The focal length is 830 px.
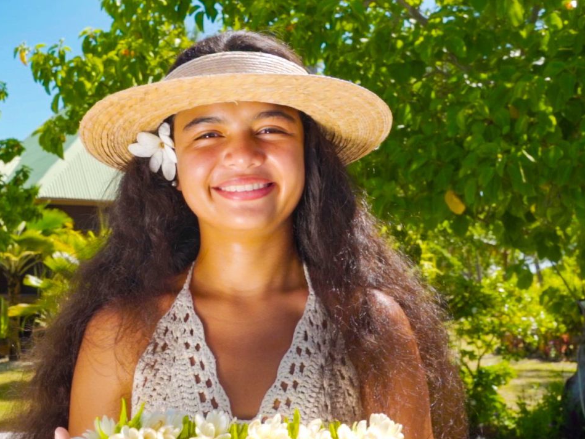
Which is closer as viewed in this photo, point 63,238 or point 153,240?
point 153,240

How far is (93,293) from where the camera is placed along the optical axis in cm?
236

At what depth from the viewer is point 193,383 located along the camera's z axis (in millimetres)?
2124

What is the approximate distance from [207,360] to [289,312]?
0.89ft

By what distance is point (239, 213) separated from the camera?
80.7 inches

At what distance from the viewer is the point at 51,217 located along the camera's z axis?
15.4 m

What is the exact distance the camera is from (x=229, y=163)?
6.68 feet

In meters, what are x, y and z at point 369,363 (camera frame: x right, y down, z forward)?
(0.20, 0.38, 2.23)

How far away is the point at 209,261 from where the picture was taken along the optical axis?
229 centimetres

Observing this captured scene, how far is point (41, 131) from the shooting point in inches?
311

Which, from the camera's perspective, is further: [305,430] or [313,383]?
[313,383]

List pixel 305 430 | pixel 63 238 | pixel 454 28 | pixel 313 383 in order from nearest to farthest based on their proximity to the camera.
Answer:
1. pixel 305 430
2. pixel 313 383
3. pixel 454 28
4. pixel 63 238

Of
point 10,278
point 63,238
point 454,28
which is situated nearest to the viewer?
point 454,28

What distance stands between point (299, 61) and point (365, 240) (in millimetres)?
575

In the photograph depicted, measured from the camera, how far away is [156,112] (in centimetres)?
224

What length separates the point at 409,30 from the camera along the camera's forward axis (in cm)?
566

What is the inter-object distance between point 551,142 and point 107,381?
304 centimetres

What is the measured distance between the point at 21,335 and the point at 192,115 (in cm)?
1425

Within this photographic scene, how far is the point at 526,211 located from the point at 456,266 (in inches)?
243

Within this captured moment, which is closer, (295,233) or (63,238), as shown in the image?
(295,233)

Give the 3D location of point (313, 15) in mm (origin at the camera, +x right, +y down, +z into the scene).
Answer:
(127, -1238, 5027)

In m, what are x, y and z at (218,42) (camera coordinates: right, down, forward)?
(-0.21, -0.49, 2.30)

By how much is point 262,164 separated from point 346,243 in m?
0.48
